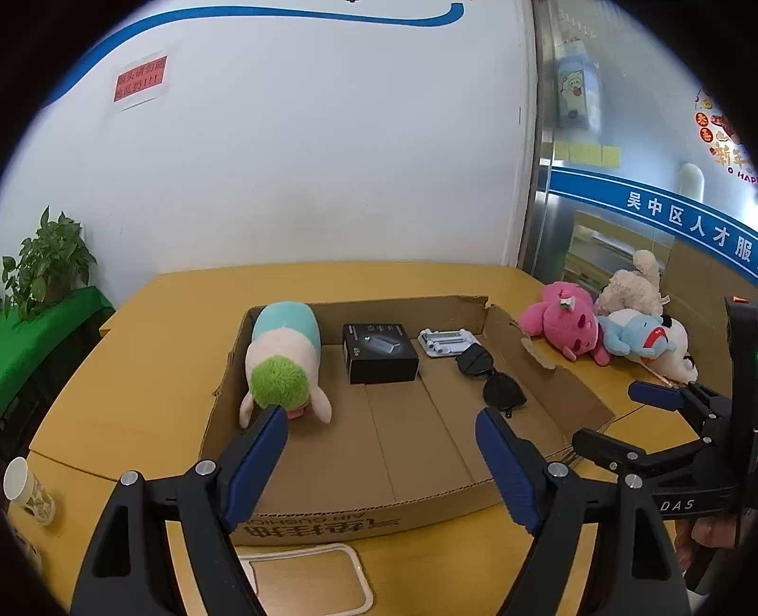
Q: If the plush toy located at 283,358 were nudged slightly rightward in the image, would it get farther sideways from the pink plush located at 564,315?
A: No.
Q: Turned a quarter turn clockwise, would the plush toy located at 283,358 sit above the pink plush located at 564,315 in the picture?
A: Yes.
